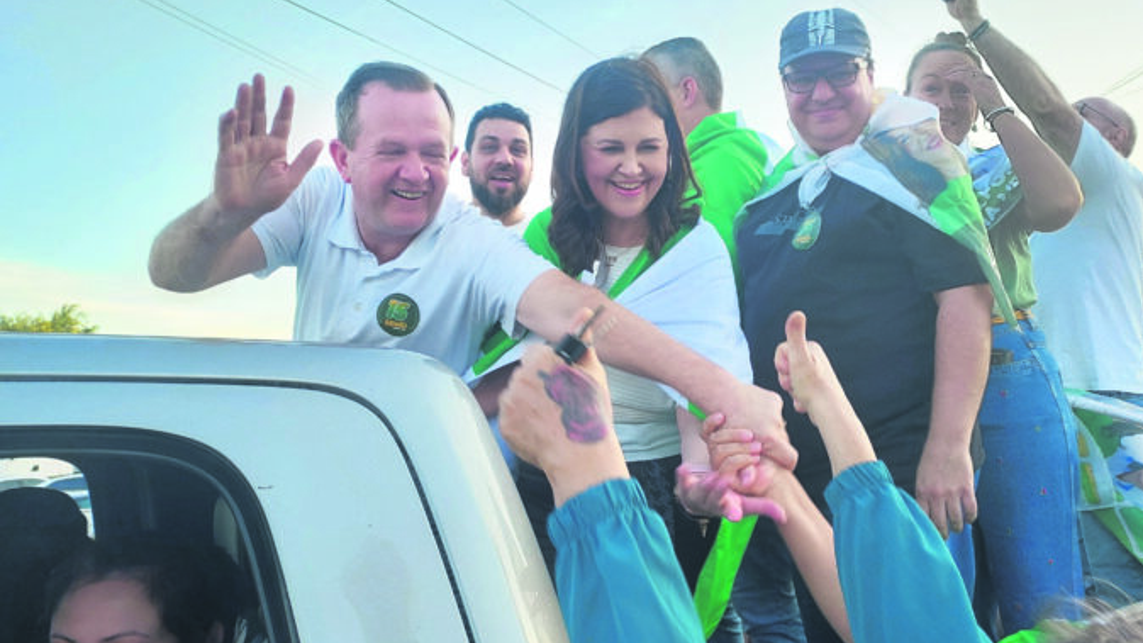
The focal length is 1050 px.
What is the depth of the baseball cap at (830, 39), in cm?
196.0
